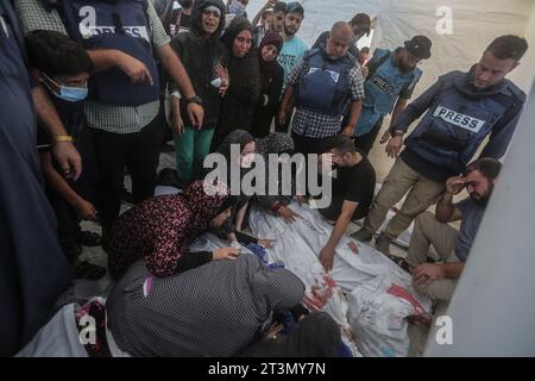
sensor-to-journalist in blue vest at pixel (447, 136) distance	2.68 m
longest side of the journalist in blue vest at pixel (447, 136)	1.61 m
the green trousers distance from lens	3.14 m
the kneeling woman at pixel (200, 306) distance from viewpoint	1.90 m
